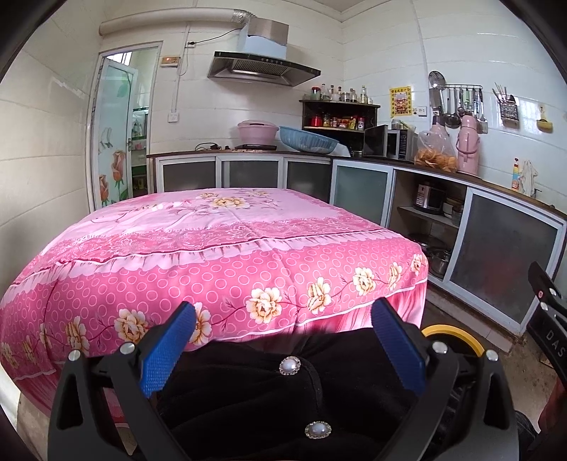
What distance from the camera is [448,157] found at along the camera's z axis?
2.926ft

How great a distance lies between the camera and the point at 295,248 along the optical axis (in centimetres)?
35.3

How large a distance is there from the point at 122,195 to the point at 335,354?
2.62 metres

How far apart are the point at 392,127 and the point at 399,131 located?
217mm

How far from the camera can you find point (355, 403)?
15.2 centimetres

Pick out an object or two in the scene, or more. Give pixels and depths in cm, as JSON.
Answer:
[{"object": "pink floral worktop", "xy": [220, 227], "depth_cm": 43.8}]

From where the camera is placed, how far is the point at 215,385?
0.530ft

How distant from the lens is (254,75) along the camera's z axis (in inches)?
63.70

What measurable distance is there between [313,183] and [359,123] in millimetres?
936

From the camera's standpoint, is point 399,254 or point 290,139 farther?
point 290,139

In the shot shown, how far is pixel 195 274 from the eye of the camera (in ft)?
0.86

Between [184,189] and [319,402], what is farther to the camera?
[184,189]

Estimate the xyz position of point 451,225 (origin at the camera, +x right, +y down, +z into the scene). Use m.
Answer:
(0.992, -0.093, 1.003)

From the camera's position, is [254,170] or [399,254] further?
[254,170]

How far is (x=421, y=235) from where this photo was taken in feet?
4.90

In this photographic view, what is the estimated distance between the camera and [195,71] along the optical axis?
56.49 inches

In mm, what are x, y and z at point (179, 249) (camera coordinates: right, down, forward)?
(-167, 12, 324)

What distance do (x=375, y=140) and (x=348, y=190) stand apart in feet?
1.52
